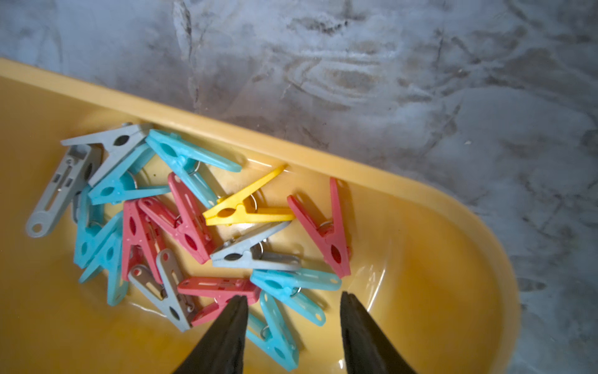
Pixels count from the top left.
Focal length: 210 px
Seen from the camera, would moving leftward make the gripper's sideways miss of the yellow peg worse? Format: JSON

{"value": "no"}

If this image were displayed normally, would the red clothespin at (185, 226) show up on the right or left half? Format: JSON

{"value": "left"}

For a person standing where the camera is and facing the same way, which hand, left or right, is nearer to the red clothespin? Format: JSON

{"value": "left"}

